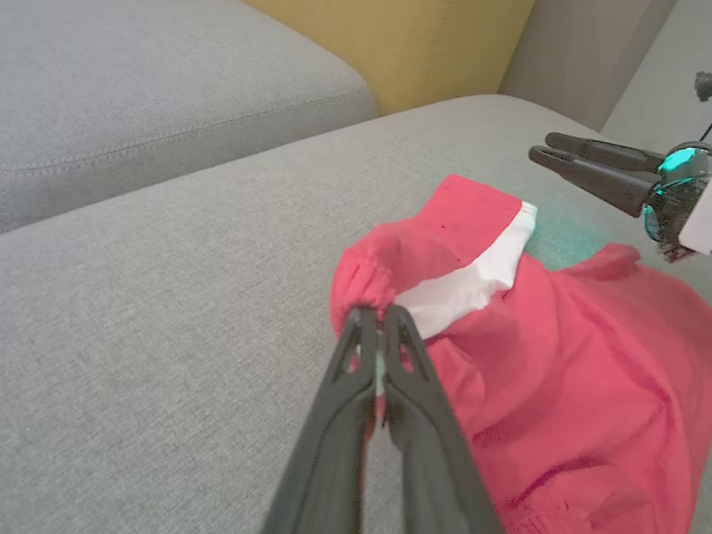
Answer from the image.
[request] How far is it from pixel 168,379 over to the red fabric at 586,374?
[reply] 23.2 centimetres
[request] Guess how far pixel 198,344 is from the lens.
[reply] 23.6 centimetres
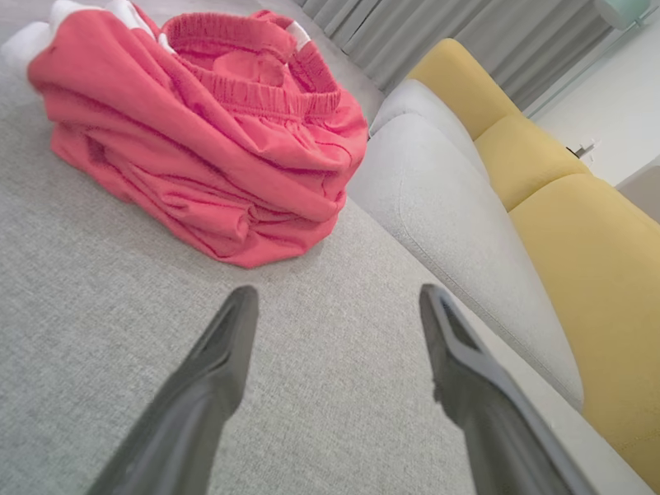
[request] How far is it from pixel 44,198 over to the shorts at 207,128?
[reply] 8.3 centimetres
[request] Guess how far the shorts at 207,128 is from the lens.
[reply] 20.3 centimetres
